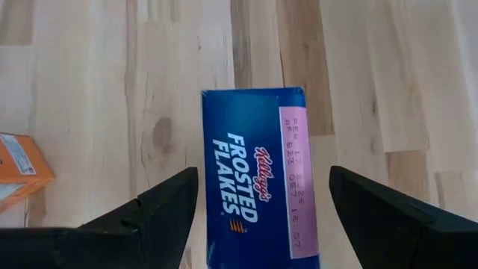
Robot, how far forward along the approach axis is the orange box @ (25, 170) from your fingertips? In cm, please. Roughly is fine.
Roughly 6 cm.
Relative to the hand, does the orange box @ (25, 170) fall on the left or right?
Left.
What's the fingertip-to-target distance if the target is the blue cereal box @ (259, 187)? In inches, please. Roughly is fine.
Roughly 1 in.
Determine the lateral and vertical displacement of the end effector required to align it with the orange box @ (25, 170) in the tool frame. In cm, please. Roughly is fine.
Left: 17 cm and down: 3 cm.
